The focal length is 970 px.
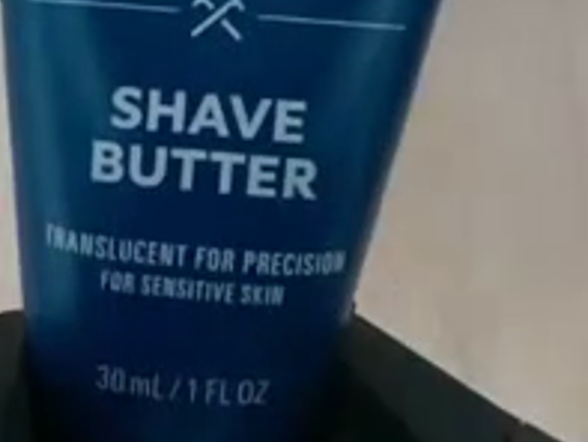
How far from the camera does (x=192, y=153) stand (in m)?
0.078

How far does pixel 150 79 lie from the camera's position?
0.250 ft

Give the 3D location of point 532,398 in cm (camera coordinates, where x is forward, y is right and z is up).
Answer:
(17.7, 3.9, -3.0)

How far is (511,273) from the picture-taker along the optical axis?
0.173 metres

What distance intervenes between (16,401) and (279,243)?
25mm

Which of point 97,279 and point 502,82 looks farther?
point 502,82

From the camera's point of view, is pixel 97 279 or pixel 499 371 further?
pixel 499 371

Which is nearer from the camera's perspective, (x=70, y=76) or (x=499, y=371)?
(x=70, y=76)

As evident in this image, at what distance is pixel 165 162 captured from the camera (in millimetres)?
79

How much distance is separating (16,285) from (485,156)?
85 mm

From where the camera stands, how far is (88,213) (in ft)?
0.265

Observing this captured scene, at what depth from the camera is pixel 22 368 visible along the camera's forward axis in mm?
84

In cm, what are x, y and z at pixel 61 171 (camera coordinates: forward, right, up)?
(8.0, -2.0, 0.4)

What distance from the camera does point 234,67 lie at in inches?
2.99

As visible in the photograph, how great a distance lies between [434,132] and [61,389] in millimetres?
99

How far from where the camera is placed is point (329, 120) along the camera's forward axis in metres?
0.079

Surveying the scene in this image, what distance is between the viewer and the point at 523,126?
169 mm

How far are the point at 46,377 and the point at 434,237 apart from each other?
0.101 m

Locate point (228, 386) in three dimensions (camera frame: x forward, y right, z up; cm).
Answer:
(8.7, -0.6, -1.5)
